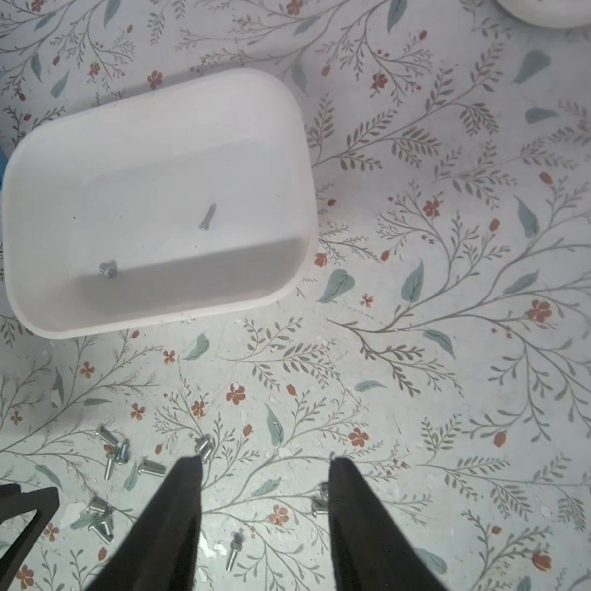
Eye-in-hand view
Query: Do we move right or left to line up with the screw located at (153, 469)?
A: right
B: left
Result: B
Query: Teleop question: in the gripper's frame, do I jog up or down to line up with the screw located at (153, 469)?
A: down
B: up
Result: A
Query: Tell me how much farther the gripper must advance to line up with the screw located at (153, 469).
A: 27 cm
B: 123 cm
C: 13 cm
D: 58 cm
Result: C
